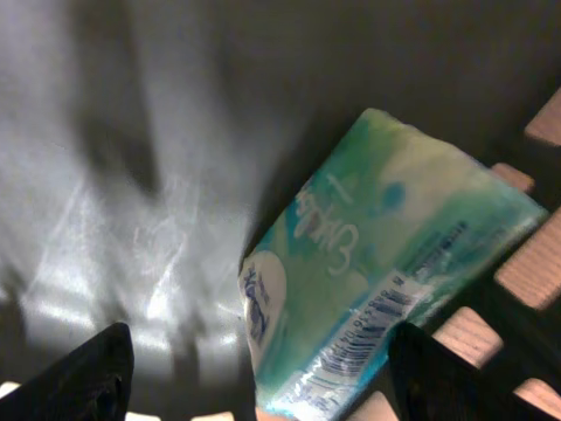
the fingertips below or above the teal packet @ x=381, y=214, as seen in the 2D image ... below
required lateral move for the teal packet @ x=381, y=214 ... right
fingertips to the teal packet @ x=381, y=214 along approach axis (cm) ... 1.0
